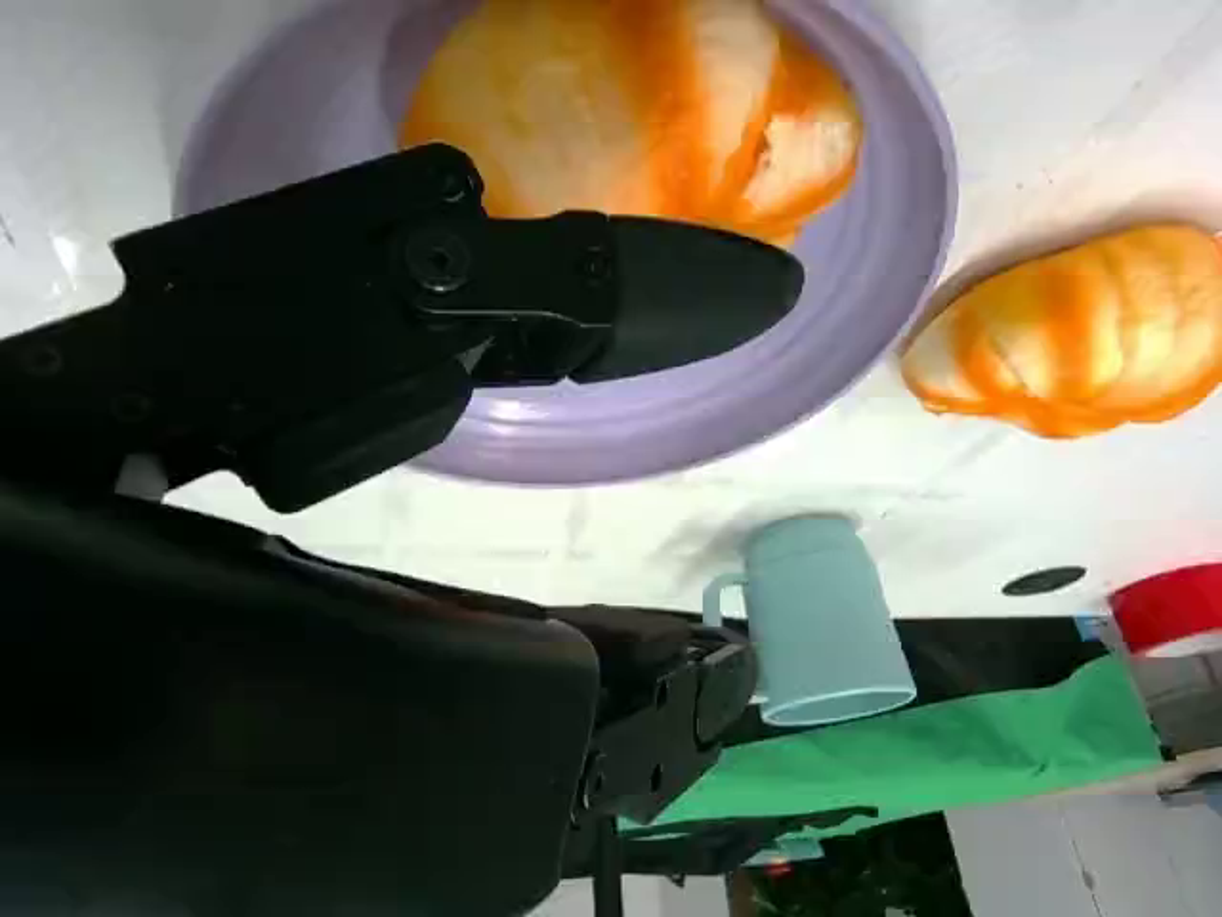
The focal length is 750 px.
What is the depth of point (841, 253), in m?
0.222
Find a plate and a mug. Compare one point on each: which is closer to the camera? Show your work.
Plate: pixel (312, 106), depth ≈ 16.8 cm
Mug: pixel (825, 639), depth ≈ 37.3 cm
Comparison: 16.8 < 37.3
Answer: plate
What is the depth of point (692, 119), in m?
0.149
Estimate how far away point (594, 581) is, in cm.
46.4
